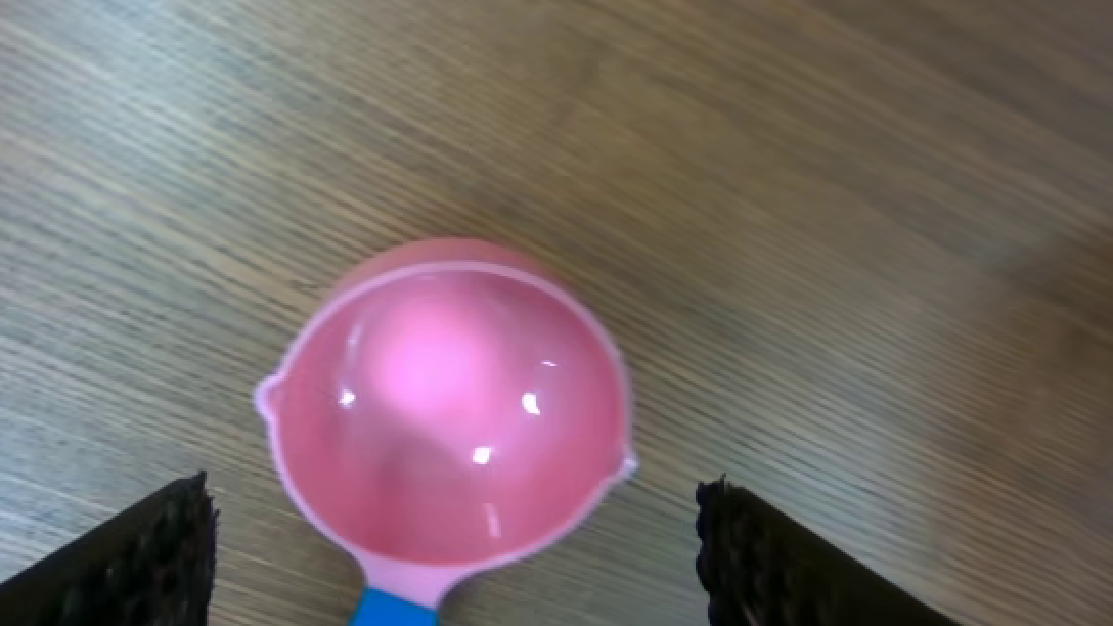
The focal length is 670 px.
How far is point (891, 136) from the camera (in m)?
0.182
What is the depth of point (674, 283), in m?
0.179
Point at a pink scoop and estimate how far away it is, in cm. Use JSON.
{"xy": [451, 424], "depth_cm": 17.0}
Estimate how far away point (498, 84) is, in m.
0.167
